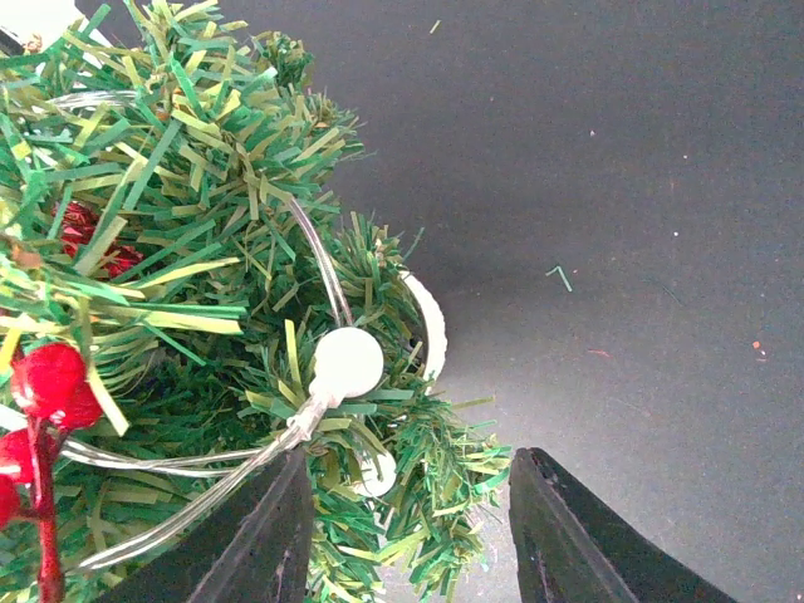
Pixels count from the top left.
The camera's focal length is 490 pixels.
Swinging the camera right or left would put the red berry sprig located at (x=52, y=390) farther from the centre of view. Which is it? Right
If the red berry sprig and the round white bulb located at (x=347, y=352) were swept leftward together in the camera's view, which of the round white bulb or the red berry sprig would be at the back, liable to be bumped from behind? The round white bulb
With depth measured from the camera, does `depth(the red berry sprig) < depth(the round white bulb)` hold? Yes
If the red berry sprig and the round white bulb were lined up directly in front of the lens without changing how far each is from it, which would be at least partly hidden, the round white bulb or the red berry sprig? The round white bulb
